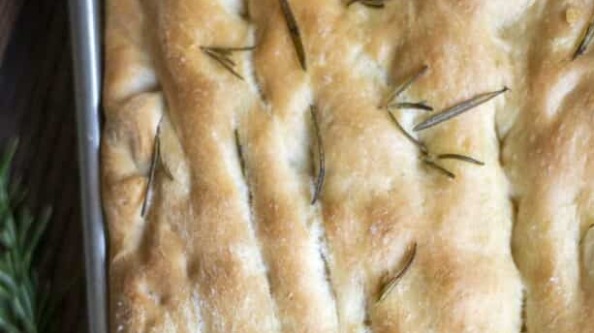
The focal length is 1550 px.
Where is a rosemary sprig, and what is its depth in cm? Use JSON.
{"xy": [153, 170], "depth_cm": 42.5}
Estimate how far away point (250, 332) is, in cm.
41.4
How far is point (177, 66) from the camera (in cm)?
42.6
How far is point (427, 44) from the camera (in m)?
0.419
